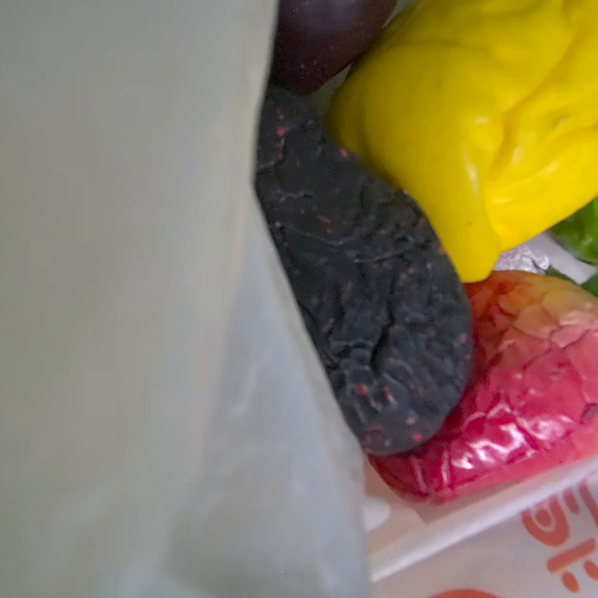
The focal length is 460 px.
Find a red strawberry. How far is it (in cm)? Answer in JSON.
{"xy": [537, 415], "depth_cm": 10.5}
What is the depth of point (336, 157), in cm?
10.3
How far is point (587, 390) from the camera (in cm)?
10.7
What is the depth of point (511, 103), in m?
0.098
